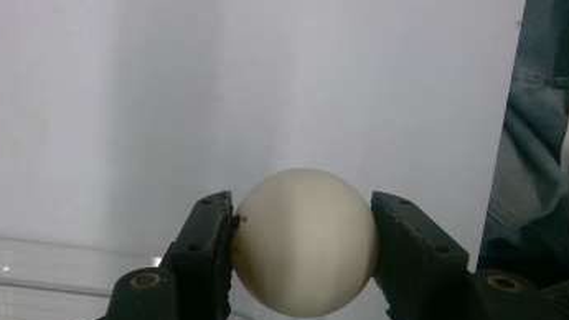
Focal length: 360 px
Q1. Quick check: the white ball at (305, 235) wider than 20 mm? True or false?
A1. True

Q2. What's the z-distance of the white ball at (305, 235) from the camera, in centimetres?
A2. 7.6 cm

